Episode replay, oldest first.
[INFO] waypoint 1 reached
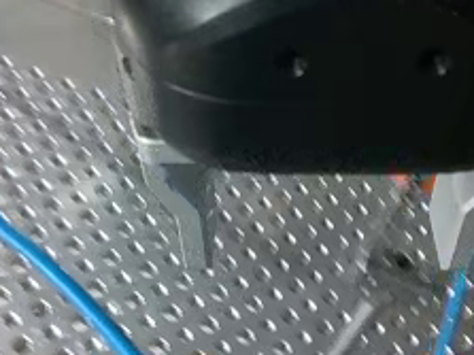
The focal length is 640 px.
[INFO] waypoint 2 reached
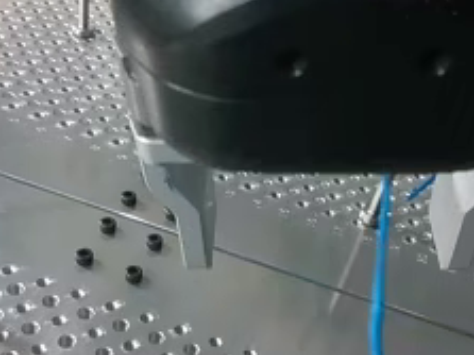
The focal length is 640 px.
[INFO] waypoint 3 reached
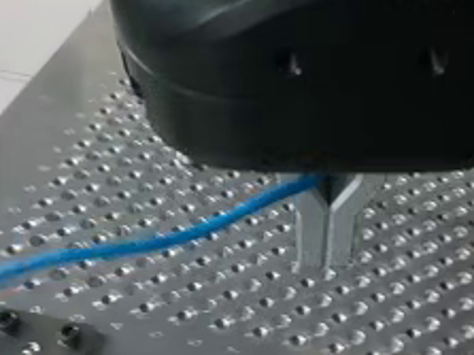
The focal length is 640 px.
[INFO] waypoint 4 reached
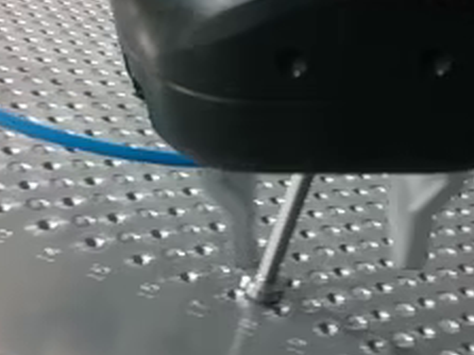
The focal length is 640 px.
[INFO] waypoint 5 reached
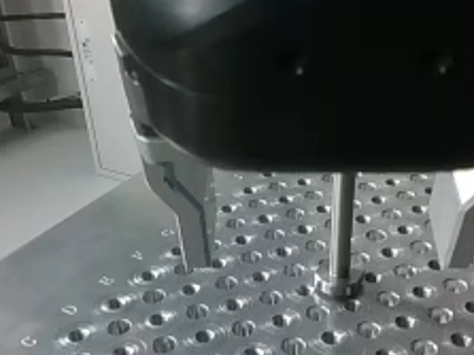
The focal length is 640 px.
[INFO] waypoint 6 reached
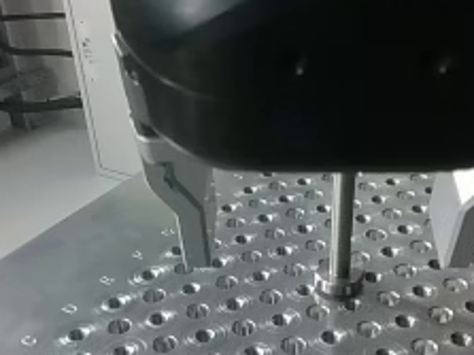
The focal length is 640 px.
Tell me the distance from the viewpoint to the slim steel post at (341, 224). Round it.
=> Looks like 0.23 m.
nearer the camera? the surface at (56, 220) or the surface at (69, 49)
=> Should be the surface at (56, 220).
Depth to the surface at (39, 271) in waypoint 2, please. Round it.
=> I'd estimate 0.37 m.
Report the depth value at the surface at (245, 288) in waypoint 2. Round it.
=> Somewhere near 0.38 m.
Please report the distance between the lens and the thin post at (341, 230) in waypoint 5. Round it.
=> Roughly 0.24 m from the viewpoint.
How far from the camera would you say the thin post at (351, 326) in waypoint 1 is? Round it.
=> 0.26 m from the camera.
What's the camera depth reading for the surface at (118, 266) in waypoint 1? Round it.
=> Looks like 0.34 m.
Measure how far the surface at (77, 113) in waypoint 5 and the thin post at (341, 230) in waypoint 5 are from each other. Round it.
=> roughly 2.11 m
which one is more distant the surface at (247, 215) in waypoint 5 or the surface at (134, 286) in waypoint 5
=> The surface at (247, 215) in waypoint 5 is the farther one.
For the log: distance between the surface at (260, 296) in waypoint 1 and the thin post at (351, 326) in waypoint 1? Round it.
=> It comes to 0.10 m.
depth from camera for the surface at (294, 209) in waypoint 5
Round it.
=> That's 0.30 m.
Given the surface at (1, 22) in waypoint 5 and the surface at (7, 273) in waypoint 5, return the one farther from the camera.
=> The surface at (1, 22) in waypoint 5, it's more distant.
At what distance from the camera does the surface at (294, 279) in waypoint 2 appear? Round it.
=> Approximately 0.40 m.
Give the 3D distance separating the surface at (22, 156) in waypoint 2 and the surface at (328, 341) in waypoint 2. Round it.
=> It's about 0.24 m.
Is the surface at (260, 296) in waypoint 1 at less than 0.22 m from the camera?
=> No
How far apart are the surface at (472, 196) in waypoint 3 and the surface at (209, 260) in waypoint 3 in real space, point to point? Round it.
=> They're about 0.19 m apart.
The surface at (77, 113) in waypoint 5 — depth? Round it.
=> 2.25 m from the camera.
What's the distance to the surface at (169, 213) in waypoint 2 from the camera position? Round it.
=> It's about 0.42 m away.
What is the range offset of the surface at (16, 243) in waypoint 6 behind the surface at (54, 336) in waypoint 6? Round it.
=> Close to 1.34 m.
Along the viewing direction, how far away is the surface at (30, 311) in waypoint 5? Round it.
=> The surface at (30, 311) in waypoint 5 sits about 0.25 m away.
